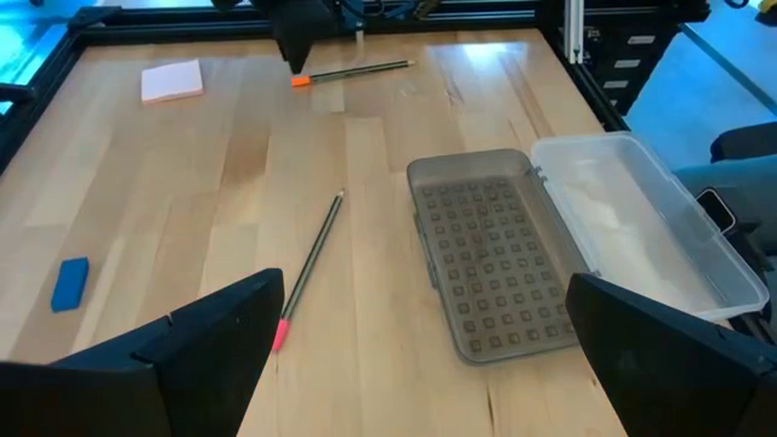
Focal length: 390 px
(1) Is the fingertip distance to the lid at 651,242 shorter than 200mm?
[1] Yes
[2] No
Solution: [2] No
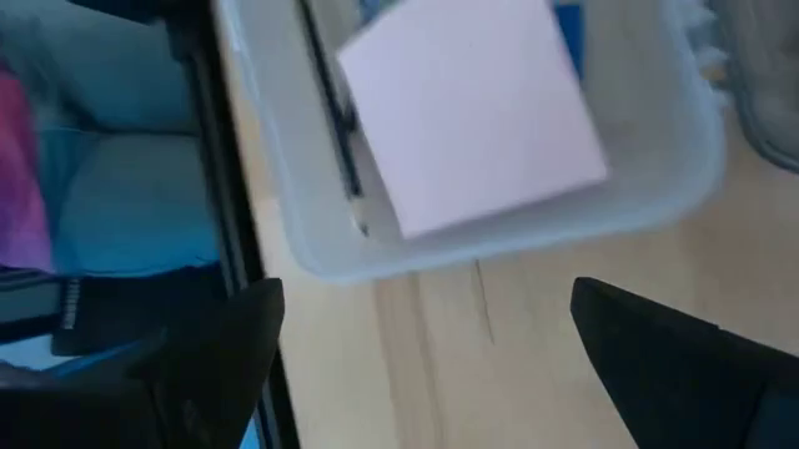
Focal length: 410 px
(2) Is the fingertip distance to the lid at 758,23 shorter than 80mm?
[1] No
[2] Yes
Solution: [1] No
